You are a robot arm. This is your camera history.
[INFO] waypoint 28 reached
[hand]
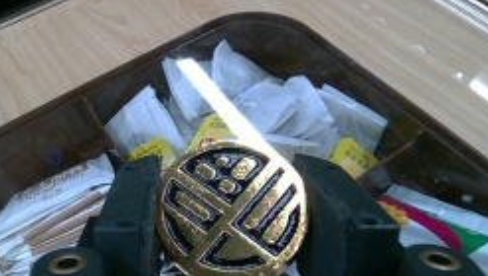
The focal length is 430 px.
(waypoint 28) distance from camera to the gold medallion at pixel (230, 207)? 8.7 cm
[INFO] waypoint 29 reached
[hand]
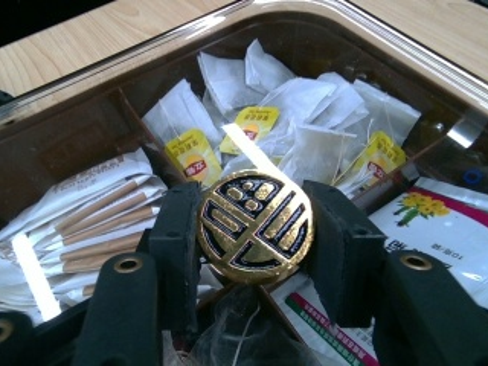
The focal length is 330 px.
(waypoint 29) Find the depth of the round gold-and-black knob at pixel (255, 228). 8.6 cm
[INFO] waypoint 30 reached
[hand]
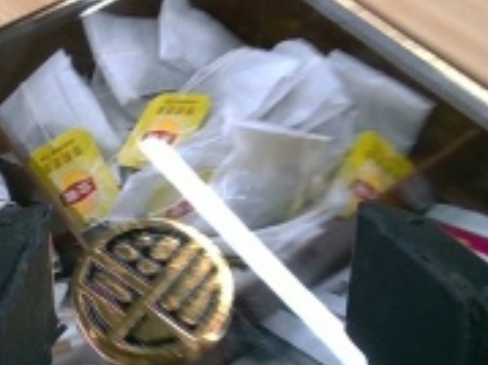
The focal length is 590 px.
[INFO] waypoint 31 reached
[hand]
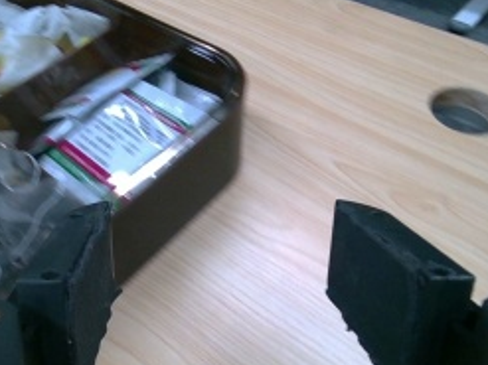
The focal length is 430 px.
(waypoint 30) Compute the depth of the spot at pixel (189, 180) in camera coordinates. 17.8 cm
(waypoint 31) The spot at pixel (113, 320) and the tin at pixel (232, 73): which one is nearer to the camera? the spot at pixel (113, 320)
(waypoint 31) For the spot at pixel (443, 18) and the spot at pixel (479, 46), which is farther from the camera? the spot at pixel (443, 18)
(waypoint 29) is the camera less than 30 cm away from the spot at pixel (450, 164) yes
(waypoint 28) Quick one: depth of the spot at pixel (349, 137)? 23.5 cm
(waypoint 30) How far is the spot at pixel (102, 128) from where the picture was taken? 20.1 cm
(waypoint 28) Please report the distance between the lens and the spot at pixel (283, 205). 8.8 cm
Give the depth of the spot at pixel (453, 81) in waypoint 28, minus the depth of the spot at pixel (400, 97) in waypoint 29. 13.4 cm
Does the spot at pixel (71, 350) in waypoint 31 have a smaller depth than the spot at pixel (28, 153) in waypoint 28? yes
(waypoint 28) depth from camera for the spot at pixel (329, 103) 23.8 cm
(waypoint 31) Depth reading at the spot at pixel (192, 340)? 21.6 cm
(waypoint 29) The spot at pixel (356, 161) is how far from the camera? 17.5 cm
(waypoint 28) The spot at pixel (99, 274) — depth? 6.2 cm
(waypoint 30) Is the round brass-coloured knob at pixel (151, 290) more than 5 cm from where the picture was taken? yes
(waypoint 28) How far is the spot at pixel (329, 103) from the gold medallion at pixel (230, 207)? 16.1 cm
